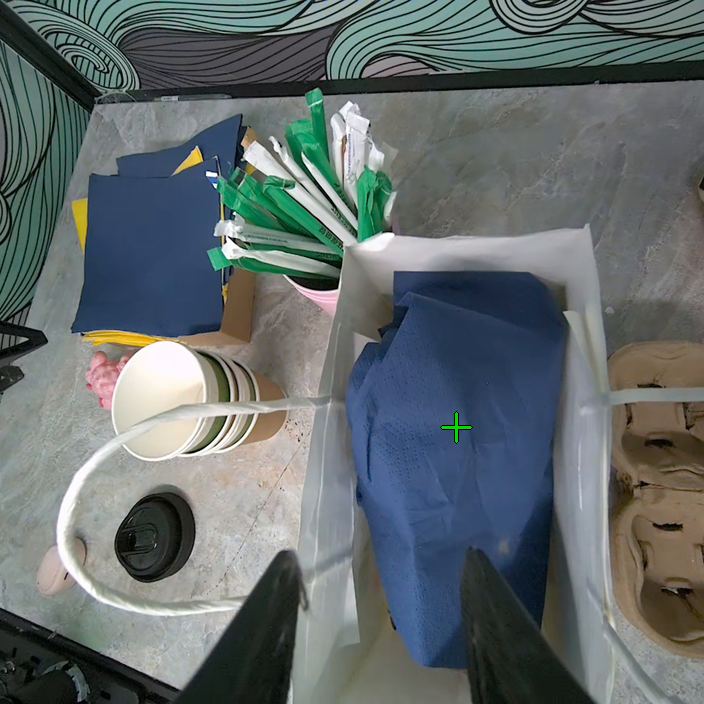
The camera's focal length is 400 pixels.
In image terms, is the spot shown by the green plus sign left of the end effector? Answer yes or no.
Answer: no
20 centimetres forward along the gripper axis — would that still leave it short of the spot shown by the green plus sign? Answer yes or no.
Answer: no
